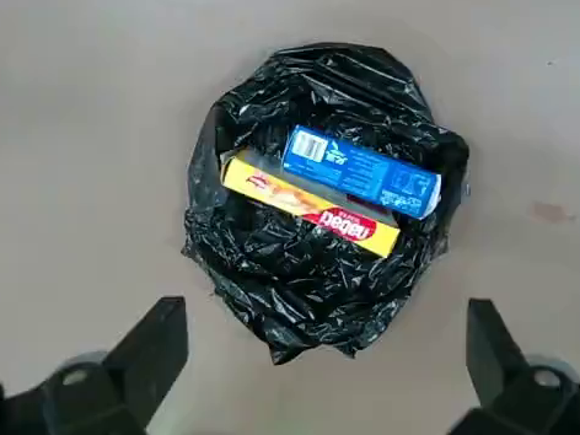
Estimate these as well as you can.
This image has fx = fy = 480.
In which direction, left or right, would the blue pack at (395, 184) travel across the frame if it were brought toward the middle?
left
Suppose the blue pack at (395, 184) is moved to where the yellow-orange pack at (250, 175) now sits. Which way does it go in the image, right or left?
left
